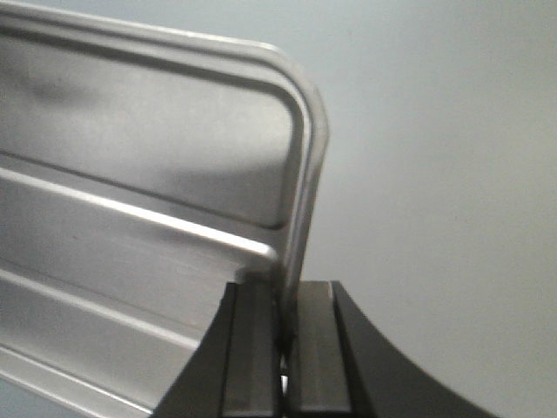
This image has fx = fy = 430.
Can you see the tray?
yes
